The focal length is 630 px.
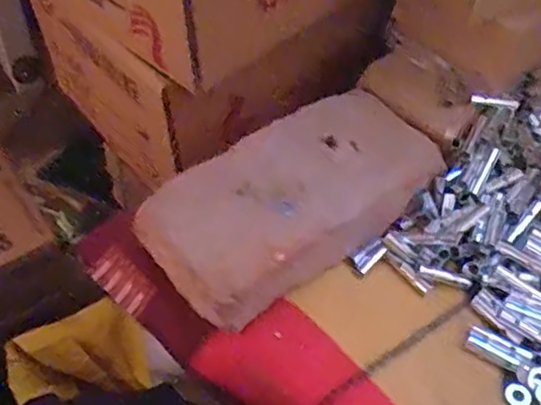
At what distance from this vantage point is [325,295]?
47.3 cm

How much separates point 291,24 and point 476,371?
302mm

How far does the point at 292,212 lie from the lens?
1.473 feet

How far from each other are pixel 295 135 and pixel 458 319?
0.184 meters

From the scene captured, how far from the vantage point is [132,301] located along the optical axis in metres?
0.486

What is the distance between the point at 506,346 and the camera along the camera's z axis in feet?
1.436

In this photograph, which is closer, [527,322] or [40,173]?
[527,322]

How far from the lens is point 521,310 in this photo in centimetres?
44.8

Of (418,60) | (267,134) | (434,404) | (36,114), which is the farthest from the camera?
(36,114)

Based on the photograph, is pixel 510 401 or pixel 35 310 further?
pixel 35 310

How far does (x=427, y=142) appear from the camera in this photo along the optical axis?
0.523m

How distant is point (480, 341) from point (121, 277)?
0.889ft

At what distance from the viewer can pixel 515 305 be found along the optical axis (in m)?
0.453

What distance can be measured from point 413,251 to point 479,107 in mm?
141

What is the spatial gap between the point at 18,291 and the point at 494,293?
0.470 m

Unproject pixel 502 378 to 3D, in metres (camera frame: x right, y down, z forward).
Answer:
(0.158, 0.120, 0.427)

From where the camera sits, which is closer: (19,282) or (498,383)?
(498,383)

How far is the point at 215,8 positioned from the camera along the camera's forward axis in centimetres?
44.9

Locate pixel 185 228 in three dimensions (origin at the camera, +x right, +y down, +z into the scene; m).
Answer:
(-0.059, 0.018, 0.440)

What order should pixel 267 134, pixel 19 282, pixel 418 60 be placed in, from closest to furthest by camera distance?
pixel 267 134 → pixel 418 60 → pixel 19 282

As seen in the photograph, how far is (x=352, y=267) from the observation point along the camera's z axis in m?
0.482

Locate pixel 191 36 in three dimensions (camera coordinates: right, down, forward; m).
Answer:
(-0.055, -0.118, 0.449)

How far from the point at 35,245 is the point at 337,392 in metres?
0.390
